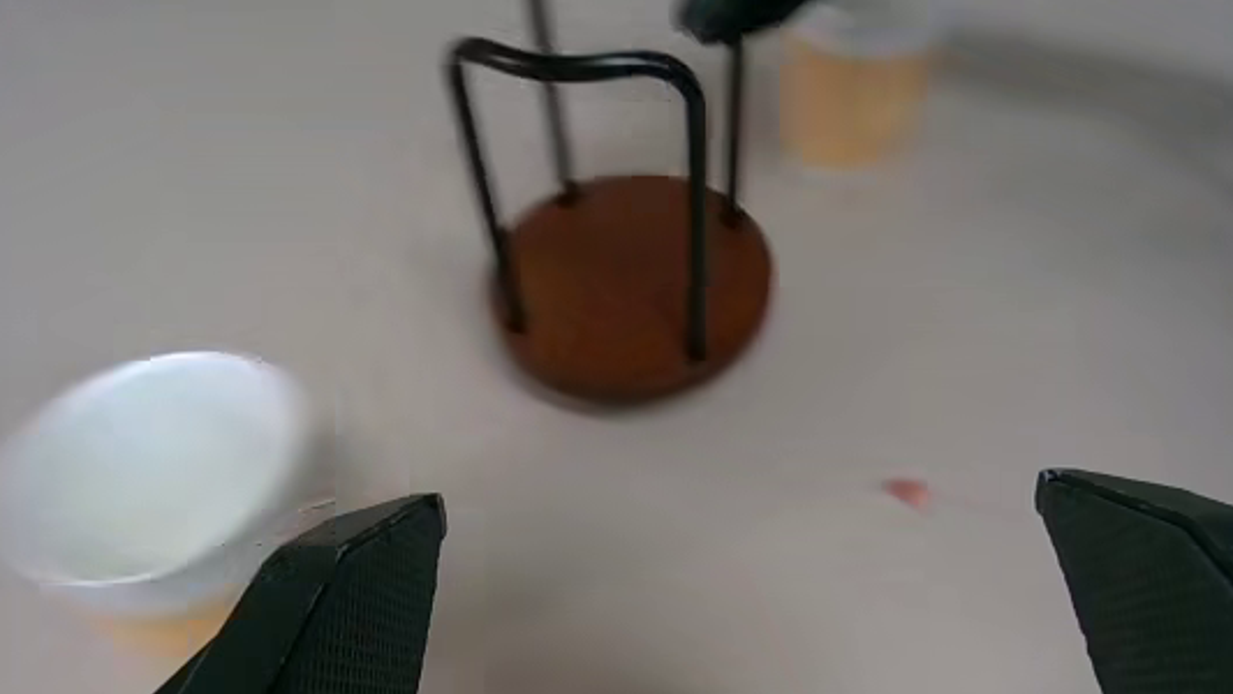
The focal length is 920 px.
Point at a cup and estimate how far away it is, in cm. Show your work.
Location: (139, 500)
Opposite edges: (55, 594), (276, 369)
Apparent size = √((276 − 55)² + (594 − 369)²) = 315 px
Actual size ≈ 7.7 cm
Distance from the camera = focal length × actual size / apparent size = 920 × 7.7 / 315 = 22.5 cm
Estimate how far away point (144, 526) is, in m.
0.236
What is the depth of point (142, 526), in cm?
23.6
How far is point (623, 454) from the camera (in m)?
0.322
